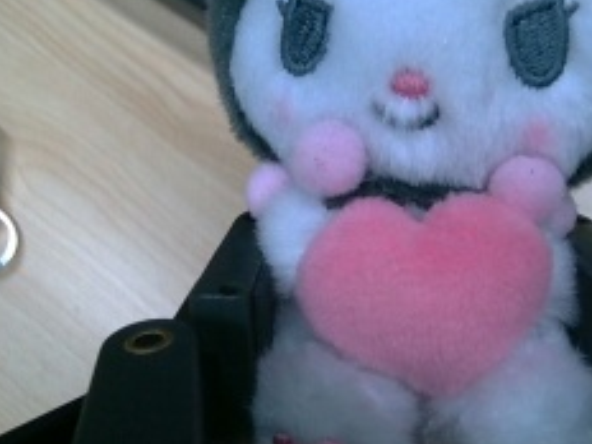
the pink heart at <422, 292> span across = 1.0 inches
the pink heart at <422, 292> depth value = 2.4 inches
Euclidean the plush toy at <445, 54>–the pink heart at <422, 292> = 1.1 inches
